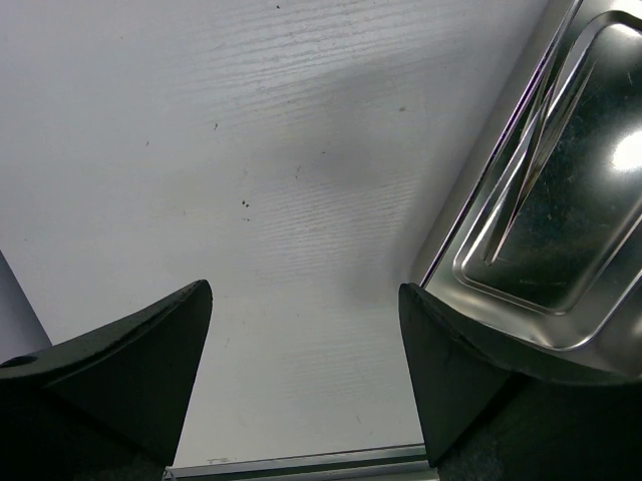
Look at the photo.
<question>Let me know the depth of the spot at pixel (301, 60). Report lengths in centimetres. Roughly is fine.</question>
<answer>22 cm from the camera.</answer>
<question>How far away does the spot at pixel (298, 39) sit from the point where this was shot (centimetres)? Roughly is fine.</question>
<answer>Its depth is about 22 cm.</answer>
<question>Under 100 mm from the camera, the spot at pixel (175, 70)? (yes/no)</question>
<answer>no</answer>
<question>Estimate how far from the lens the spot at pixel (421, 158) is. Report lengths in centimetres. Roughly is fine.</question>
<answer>Roughly 24 cm from the viewpoint.</answer>
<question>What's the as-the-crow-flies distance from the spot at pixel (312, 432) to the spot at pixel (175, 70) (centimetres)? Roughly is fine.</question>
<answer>That's roughly 29 cm.</answer>
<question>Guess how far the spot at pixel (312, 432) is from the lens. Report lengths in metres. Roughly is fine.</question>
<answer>Approximately 0.33 m.</answer>
